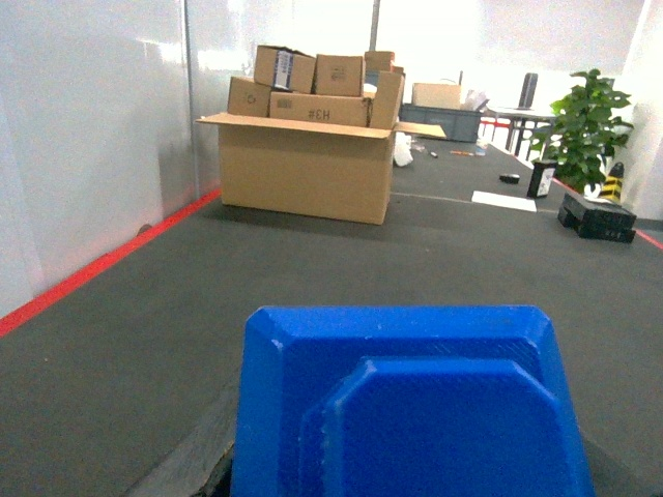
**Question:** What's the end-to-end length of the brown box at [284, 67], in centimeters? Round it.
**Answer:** 15 cm.

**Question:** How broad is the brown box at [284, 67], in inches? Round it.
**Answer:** 4 in.

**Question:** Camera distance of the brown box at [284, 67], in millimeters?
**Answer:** 1062 mm.

